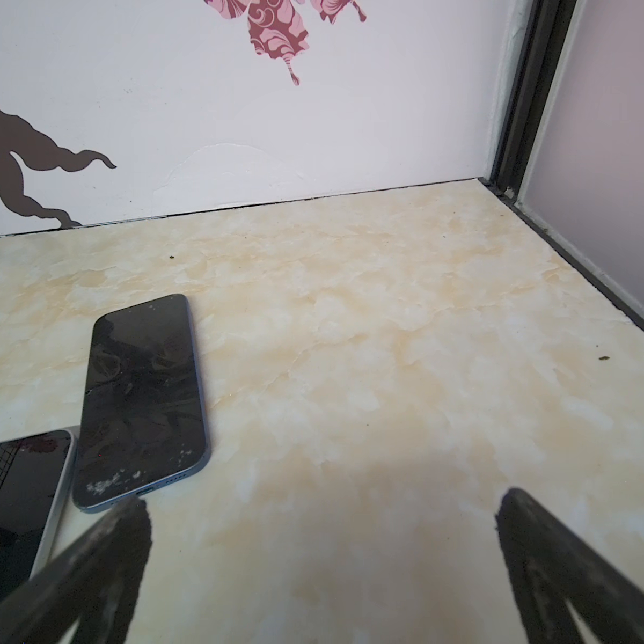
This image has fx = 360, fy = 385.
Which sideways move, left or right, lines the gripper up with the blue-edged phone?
left
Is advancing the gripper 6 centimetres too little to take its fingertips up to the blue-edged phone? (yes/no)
yes
